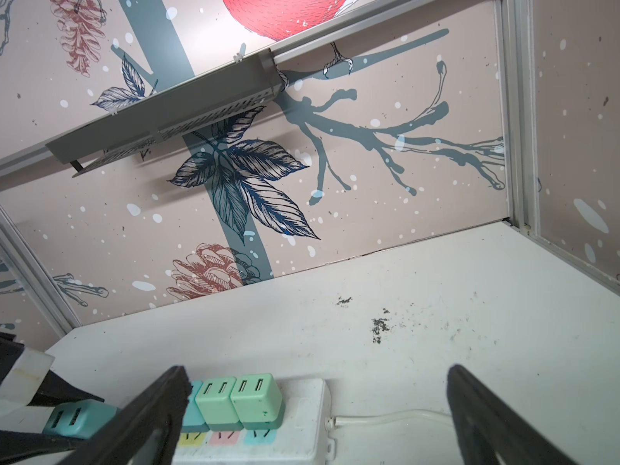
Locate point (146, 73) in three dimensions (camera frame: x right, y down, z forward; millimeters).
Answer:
(-343, -313, 553)

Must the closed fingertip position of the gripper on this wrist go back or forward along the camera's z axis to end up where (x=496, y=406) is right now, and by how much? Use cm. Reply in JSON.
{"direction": "back", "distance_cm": 2.4}

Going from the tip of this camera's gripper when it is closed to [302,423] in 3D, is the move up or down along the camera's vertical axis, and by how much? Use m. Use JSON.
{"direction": "down", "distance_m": 0.127}

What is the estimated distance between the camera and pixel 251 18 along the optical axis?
494mm

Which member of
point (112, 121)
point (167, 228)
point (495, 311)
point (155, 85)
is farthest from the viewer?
point (167, 228)

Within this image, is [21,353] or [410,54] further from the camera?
[410,54]

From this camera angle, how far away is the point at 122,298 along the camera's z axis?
75.4 cm

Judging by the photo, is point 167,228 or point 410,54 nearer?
point 410,54

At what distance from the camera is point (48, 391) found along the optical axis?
24.1 centimetres

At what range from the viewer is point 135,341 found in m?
0.576

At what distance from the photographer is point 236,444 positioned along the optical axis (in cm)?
26.5

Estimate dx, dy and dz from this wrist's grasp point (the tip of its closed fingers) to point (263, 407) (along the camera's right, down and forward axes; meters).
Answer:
(-0.045, 0.107, 0.157)

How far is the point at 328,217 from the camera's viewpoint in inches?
24.13

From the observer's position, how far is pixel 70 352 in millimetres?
629

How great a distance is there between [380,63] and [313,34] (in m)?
0.137

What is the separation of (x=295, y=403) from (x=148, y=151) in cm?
59.6

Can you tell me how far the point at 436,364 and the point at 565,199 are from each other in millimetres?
365

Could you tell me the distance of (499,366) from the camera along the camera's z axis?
0.905ft

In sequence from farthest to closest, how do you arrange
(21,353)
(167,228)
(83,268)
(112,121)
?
(83,268), (167,228), (112,121), (21,353)

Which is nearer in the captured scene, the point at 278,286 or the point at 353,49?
the point at 353,49

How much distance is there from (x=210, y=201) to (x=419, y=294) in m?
0.496

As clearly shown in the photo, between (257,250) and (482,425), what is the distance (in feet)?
2.021

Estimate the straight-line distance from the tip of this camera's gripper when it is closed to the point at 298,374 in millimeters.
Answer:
290

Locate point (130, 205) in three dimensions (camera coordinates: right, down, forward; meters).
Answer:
(-0.445, -0.064, 0.660)

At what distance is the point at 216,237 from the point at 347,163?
1.199 feet

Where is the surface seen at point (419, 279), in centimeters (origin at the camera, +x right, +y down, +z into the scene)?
(19.0, 7.5, 44.8)

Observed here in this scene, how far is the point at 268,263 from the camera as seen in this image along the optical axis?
66.8 centimetres
